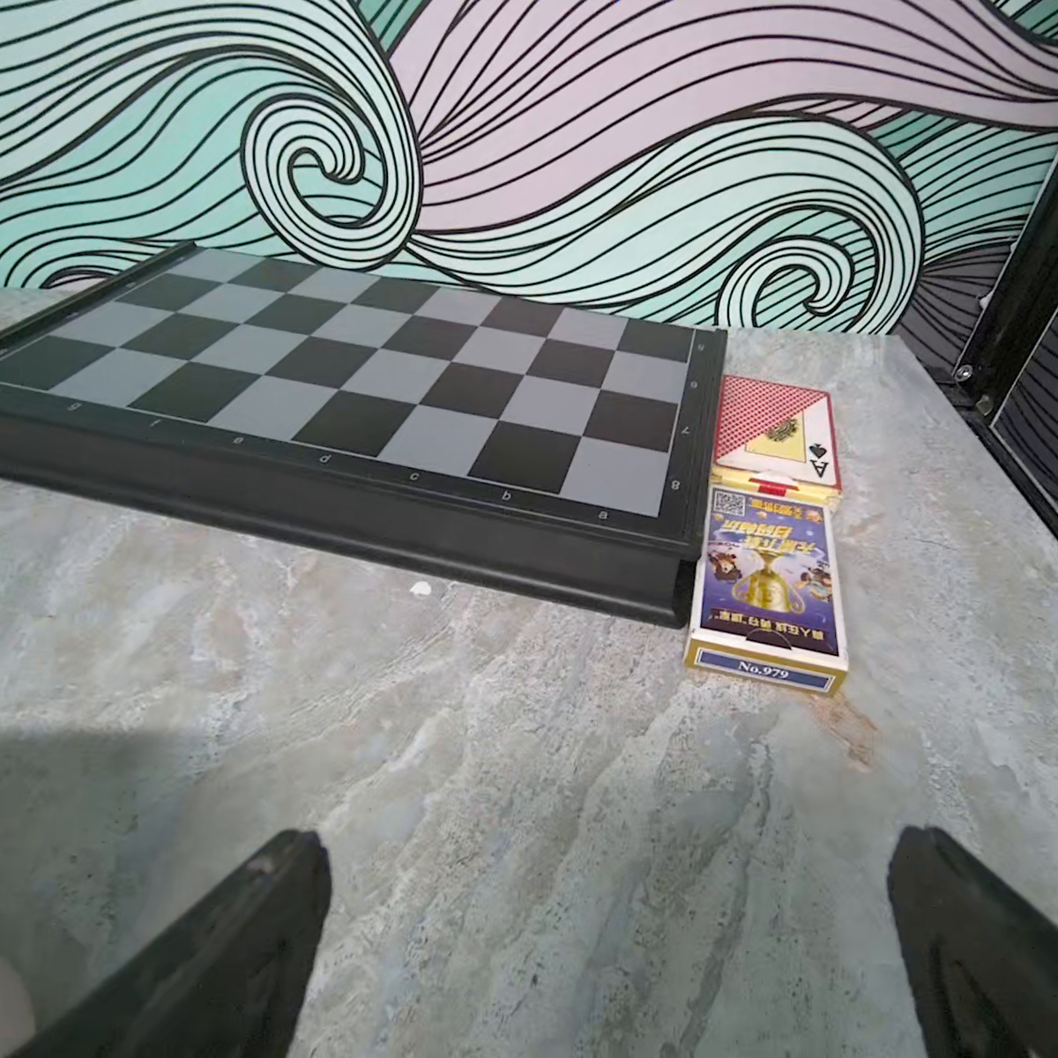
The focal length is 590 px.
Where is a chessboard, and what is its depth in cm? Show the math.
Location: (475, 435)
Endpoints: (0, 333), (706, 480)
Size in the image = √((706 - 0)² + (480 - 333)²) = 721 px
Real size ≈ 35.1 cm
Distance from the camera = focal length × real size / size in the image = 590 × 35.1 / 721 = 28.7 cm
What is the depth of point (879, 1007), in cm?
16.3
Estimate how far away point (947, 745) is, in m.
0.22
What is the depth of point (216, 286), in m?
0.35
